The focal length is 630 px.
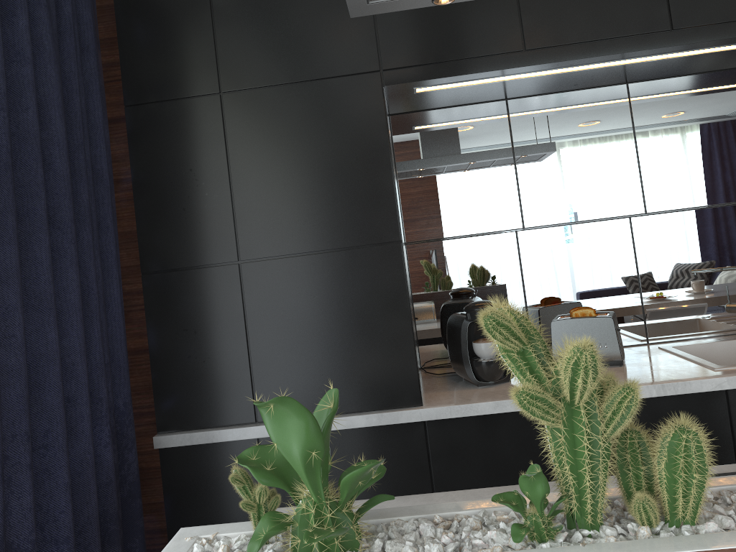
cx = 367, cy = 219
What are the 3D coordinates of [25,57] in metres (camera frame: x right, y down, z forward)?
(-0.94, -0.44, 1.75)

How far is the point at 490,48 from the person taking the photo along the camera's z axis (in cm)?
219

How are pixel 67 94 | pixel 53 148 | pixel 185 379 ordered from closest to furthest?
1. pixel 53 148
2. pixel 67 94
3. pixel 185 379

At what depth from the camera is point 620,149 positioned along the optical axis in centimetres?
261

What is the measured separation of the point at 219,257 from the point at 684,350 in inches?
75.1

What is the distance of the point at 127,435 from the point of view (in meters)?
2.11

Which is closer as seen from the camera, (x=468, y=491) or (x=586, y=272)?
(x=468, y=491)

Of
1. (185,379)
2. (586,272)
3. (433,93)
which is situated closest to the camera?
(185,379)

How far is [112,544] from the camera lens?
1882 mm

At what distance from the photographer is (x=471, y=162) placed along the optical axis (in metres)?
2.65

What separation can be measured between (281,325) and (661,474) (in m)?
1.63

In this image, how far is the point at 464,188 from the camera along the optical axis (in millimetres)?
2650

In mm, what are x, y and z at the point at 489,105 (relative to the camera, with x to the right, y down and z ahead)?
(510, -477, 2658)

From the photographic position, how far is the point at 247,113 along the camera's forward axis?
2241mm

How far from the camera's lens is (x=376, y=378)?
85.2 inches

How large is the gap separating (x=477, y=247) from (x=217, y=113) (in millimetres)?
1277

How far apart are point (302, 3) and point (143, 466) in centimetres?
172

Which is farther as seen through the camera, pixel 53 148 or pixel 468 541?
pixel 53 148

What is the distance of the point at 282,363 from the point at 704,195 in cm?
181

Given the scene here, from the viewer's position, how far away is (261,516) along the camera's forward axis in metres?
0.76

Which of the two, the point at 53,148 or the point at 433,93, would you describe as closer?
the point at 53,148

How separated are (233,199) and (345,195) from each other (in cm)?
40

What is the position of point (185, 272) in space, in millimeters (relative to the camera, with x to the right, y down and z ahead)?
(-642, 185, 2228)
